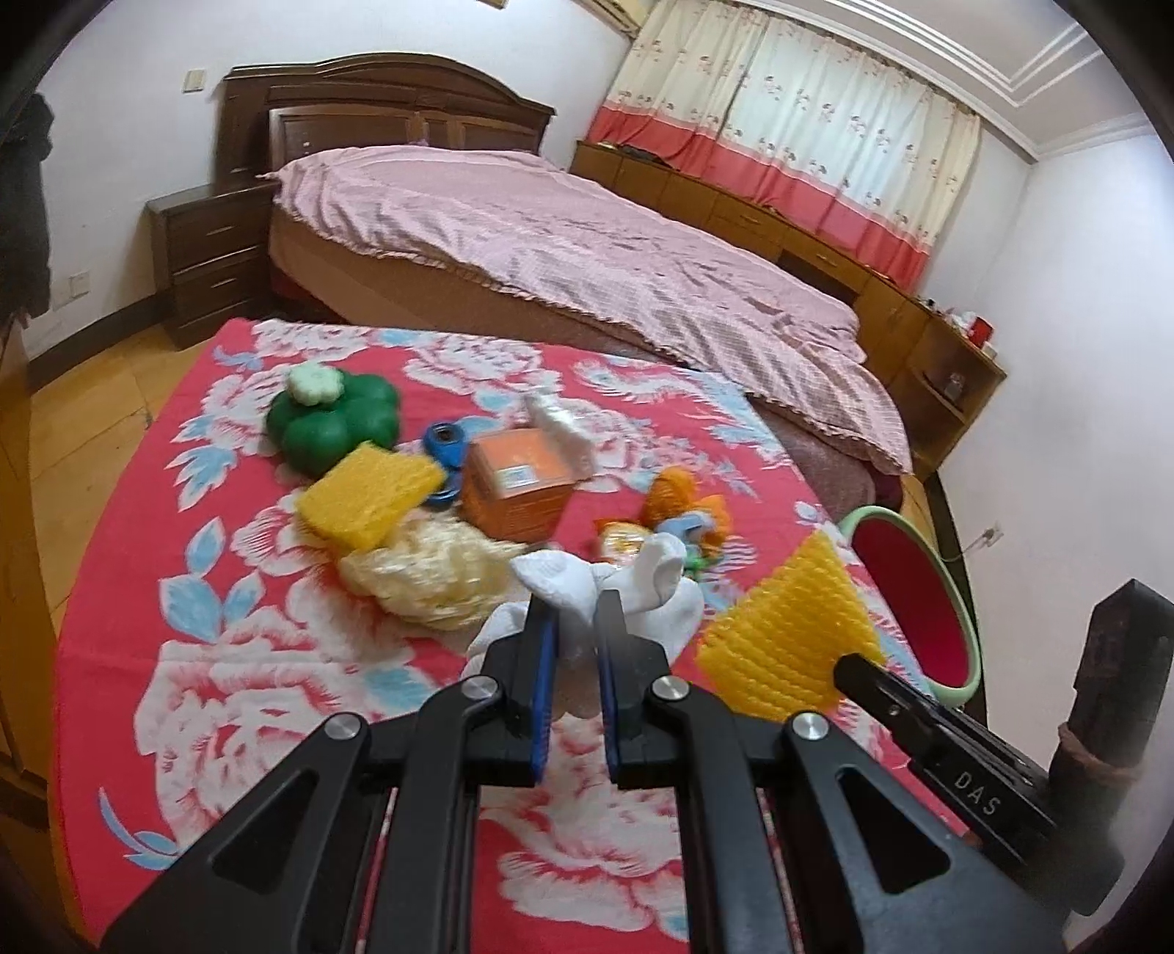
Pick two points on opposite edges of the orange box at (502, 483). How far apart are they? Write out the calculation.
Physical size: about 5.8 cm
Opposite edges: (463, 480), (574, 489)
Apparent size = sqrt((574 - 463)^2 + (489 - 480)^2) = 111 px
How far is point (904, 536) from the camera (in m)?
0.441
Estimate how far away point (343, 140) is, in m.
1.219
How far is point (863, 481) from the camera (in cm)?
70.7
